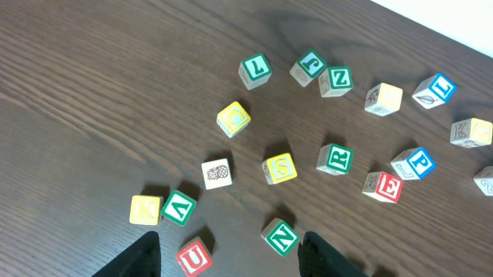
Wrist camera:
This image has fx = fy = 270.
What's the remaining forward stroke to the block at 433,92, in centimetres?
Something like 27.8 centimetres.
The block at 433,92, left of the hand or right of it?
Right, judging by the image.
